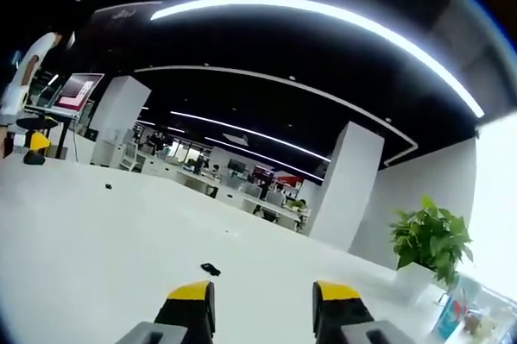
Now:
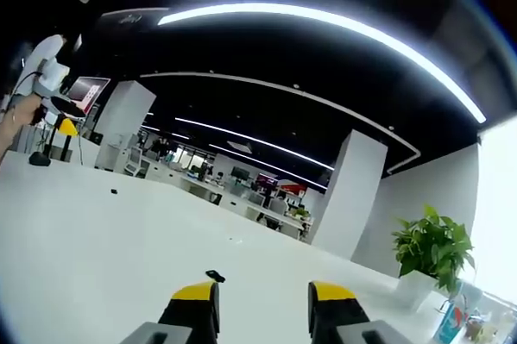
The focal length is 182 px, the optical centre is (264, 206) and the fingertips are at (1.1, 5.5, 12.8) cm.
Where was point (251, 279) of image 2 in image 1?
[248, 273]
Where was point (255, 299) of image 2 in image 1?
[253, 294]
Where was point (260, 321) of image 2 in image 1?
[258, 317]
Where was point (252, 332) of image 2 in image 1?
[250, 329]
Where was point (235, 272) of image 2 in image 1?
[231, 265]
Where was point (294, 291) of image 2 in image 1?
[293, 285]
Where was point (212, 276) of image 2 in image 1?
[207, 270]
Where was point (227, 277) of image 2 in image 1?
[222, 270]
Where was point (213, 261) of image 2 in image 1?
[208, 255]
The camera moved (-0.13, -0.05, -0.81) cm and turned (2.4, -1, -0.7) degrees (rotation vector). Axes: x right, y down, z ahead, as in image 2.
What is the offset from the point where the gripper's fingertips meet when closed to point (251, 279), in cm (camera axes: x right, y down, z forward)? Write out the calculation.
In image 1: (248, 273)
Lens distortion: small
With the camera's turn undone = (248, 273) rotated by (-2.4, 1, 0.7) degrees = (250, 282)
Parallax in y = 282 - 279 = 3 px, too small to triangulate
Depth ~ 31.8 cm
Right of the camera ~ -2.4 cm
Down from the camera ~ 13.7 cm
From the fingertips = (right, down, depth) - fingertips = (-2.4, 13.7, 31.8) - (1.1, 5.5, 12.8) = (-3.5, 8.2, 19.0) cm
Would the fingertips close on that exact spot? no
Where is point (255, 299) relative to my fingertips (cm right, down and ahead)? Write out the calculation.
In image 1: (253, 294)
Lens distortion: small
With the camera's turn undone = (253, 294) rotated by (-2.4, 1, 0.7) degrees = (255, 303)
Parallax in y = 303 - 299 = 4 px, too small to triangulate
Depth ~ 25.4 cm
Right of the camera ~ -1.4 cm
Down from the camera ~ 14.4 cm
From the fingertips = (right, down, depth) - fingertips = (-1.4, 14.4, 25.4) - (1.1, 5.5, 12.8) = (-2.5, 8.9, 12.6) cm
Would the fingertips close on that exact spot? no
